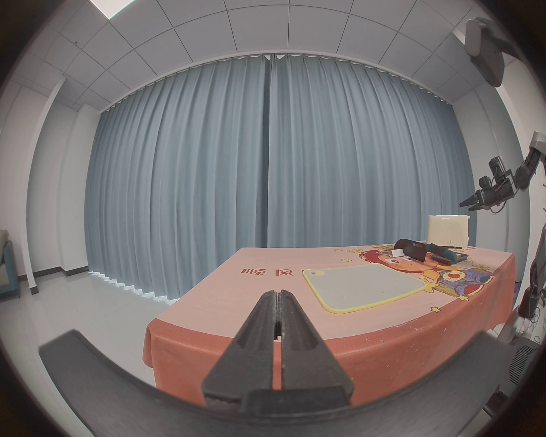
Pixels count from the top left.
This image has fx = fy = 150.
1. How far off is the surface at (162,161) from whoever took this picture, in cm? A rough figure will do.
Somewhere near 125 cm.
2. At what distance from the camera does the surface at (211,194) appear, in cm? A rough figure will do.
Roughly 123 cm from the viewpoint.
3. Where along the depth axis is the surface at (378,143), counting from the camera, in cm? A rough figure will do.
The camera is 114 cm from the surface at (378,143).
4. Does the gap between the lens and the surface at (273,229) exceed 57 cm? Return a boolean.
True
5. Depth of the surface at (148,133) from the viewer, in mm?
Roughly 1270 mm.
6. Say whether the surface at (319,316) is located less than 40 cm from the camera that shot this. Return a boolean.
True
